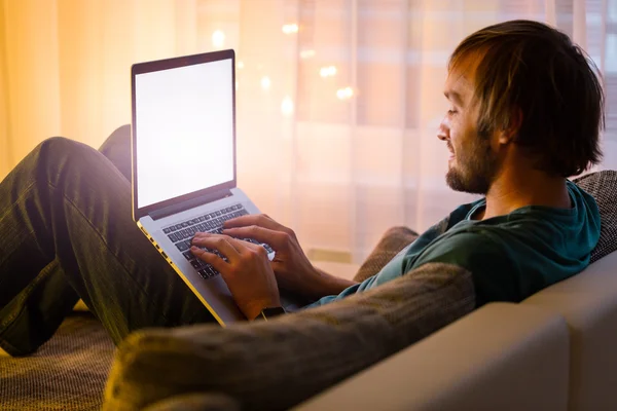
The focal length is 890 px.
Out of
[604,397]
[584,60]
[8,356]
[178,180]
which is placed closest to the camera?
[604,397]

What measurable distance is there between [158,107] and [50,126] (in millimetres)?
1623

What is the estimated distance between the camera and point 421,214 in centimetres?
299

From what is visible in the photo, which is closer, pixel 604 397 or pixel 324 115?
pixel 604 397

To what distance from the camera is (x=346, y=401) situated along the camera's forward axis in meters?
0.81

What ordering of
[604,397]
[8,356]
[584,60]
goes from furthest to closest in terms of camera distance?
[8,356] > [584,60] > [604,397]

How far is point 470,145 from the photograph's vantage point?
1568 millimetres

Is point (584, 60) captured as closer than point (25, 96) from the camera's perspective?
Yes

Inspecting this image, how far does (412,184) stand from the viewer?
302 cm

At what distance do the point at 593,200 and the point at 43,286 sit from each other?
1.18m

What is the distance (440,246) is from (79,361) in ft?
4.73

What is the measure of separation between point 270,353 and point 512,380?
27 centimetres

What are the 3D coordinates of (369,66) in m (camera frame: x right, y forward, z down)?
(0.20, 2.97, -0.46)

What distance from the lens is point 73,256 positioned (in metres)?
1.81

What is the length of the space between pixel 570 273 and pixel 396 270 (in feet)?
0.90

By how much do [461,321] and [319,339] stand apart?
0.70 feet

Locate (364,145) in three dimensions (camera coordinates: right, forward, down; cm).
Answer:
(19, 303, -20)

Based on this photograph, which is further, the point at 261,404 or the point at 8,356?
the point at 8,356

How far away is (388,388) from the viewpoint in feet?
2.76

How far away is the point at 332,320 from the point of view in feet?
3.19

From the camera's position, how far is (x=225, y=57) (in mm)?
1996

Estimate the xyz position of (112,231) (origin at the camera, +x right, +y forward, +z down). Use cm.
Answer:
(-38, 173, 5)

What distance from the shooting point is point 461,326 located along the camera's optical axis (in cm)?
103
